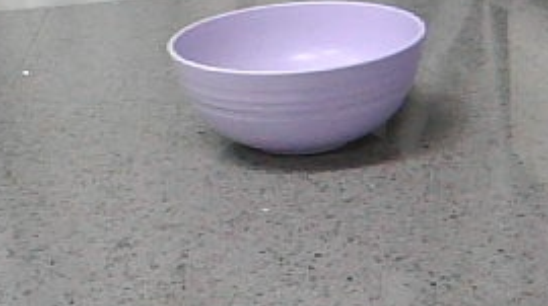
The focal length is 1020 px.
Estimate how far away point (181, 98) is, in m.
0.636
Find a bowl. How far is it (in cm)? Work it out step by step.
Position in the image: (295, 78)
Edges: (179, 77), (415, 77)
Span in pixels = 415 - 179 = 236 px
Physical span ~ 11.7 cm
Distance from the camera = focal length * physical span / span in pixels = 1020 * 11.7 / 236 = 50.6 cm
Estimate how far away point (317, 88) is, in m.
0.476
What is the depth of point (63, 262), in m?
0.439
